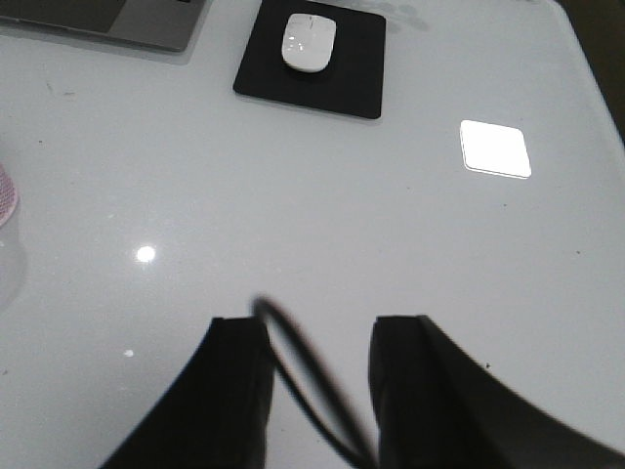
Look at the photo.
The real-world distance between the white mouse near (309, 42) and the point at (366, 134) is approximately 14cm.
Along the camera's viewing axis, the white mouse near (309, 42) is 56cm out.
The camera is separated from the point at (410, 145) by 51cm.
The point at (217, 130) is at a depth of 48cm.
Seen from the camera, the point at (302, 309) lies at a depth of 38cm.
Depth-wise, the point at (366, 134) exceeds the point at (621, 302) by 8cm.
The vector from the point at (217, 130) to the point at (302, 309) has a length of 21cm.
